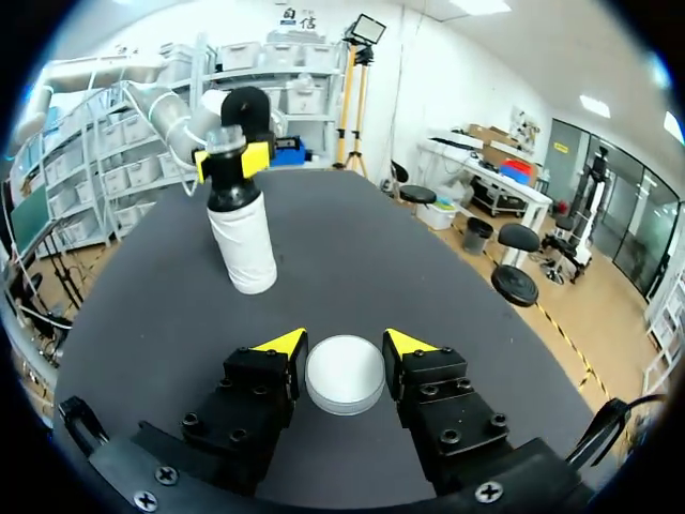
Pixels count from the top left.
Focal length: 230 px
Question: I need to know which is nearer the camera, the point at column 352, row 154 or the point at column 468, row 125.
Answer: point at column 352, row 154

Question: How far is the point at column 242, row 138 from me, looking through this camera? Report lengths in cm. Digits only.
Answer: 17.9

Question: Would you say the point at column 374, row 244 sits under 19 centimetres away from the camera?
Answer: no

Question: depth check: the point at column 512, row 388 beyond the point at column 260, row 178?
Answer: no

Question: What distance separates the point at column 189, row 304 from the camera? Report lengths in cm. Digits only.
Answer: 23.0

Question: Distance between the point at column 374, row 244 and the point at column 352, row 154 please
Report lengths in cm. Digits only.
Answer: 181.6

